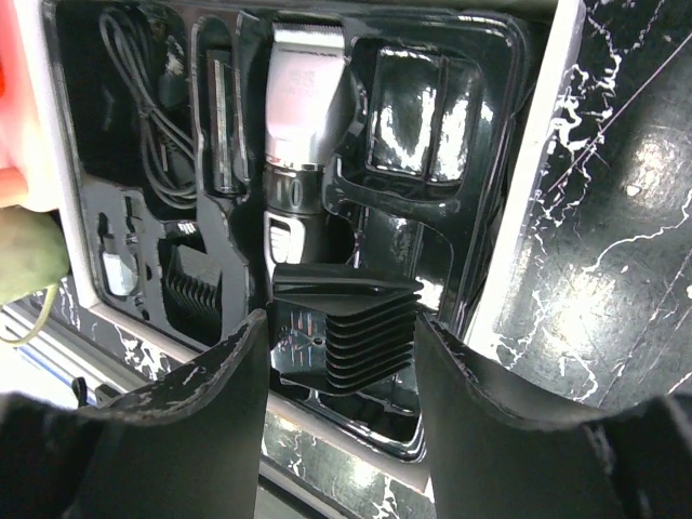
The Euclidean distance from the clipper @ (x=303, y=97) to the point at (x=302, y=366) measures 4 inches.
The actual distance between the point at (x=88, y=345) and the point at (x=304, y=322) is close to 17 inches.
From the lens, the clipper @ (x=303, y=97) is about 7 inches away.
Of the point at (x=65, y=311) and the black comb attachment @ (x=341, y=324), the one farther from the camera is the point at (x=65, y=311).
Along the camera's viewing axis, the point at (x=155, y=393) is 3 inches out.
The point at (x=106, y=154) lies at roughly 10 inches from the camera.
The 3D distance between the point at (x=106, y=154) and the black comb attachment @ (x=341, y=324) comes to 9 inches.
